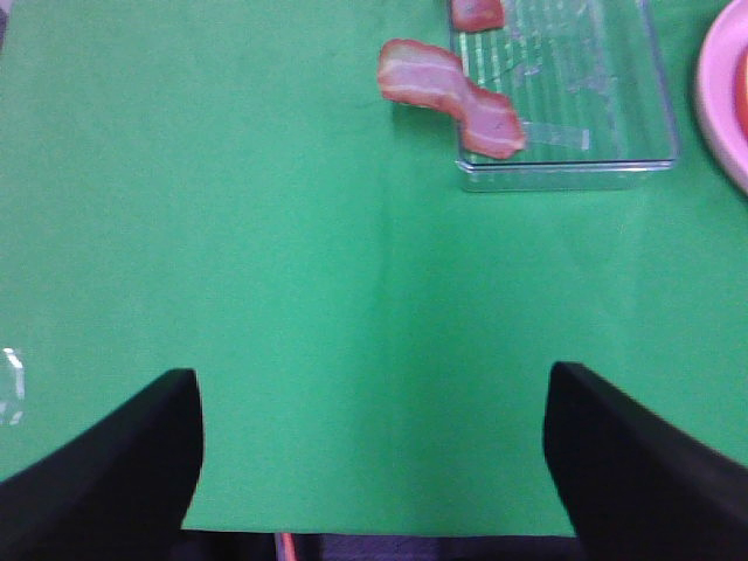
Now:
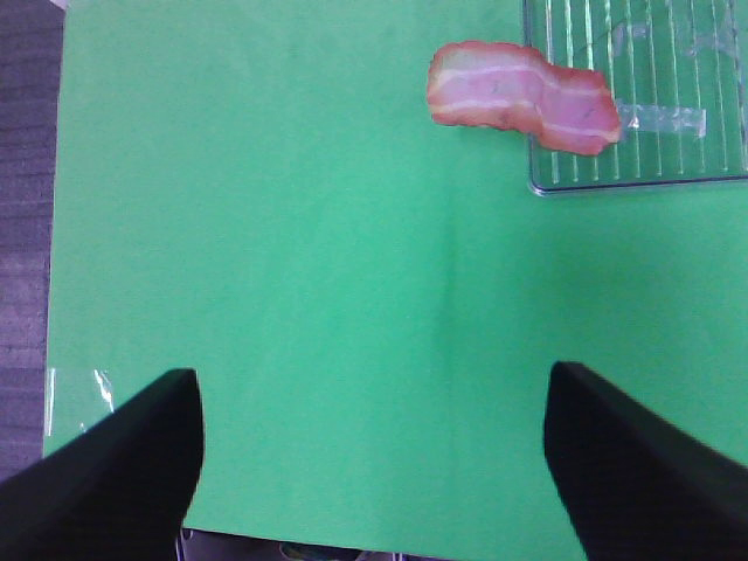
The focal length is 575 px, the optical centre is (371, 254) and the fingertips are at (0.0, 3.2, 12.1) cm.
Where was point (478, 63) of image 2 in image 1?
[417, 58]
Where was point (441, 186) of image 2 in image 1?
[376, 179]
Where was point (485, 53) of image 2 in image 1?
[422, 51]
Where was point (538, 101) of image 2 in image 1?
[462, 101]
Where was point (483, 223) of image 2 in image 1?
[414, 213]
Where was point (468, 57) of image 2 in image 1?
[409, 52]
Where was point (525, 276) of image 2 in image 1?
[453, 259]
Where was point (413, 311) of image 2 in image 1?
[349, 293]
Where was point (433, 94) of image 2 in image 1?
[382, 76]
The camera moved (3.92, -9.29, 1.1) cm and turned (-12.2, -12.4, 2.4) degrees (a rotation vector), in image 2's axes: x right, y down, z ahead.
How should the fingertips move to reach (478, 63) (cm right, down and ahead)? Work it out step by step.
Same point in image 1: (417, 58)
Lens distortion: small
Without the rotation = (417, 58) rotated by (12.2, 12.4, -2.4) degrees = (547, -110)
Parallax in y = -110 - 63 = -173 px
Pixels from centre = -110 - 254 = -364 px
Depth = (focal length · move down - pixels from centre · move ahead) / parallax = (575 · (-9.29) - (-364) · 1.1) / (-173) = (-5341.75 - (-400.4)) / (-173) = -4941.35 / (-173) = 28.6 cm
Right of the camera = (x - centre x) · depth / focal length = (478 - 371) · 28.6 / 575 = 5.3 cm
Down from the camera = (y - centre y) · depth / focal length = (63 - 254) · 28.6 / 575 = -9.5 cm
From the fingertips = (right, down, depth) - fingertips = (5.3, -9.5, 28.6) - (0.0, 3.2, 12.1) = (5.3, -12.7, 16.5) cm
Between the fingers? no
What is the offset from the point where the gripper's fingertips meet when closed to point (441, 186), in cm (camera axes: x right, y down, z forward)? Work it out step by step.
Same point in image 1: (376, 179)
Lens distortion: small
Without the rotation = (376, 179) rotated by (12.2, 12.4, -2.4) degrees = (501, 42)
Parallax in y = 42 - 186 = -144 px
Pixels from centre = 42 - 254 = -212 px
Depth = (focal length · move down - pixels from centre · move ahead) / parallax = (575 · (-9.29) - (-212) · 1.1) / (-144) = (-5341.75 - (-233.2)) / (-144) = -5108.55 / (-144) = 35.5 cm
Right of the camera = (x - centre x) · depth / focal length = (441 - 371) · 35.5 / 575 = 4.3 cm
Down from the camera = (y - centre y) · depth / focal length = (186 - 254) · 35.5 / 575 = -4.2 cm
From the fingertips = (right, down, depth) - fingertips = (4.3, -4.2, 35.5) - (0.0, 3.2, 12.1) = (4.3, -7.4, 23.4) cm
Between the fingers? no
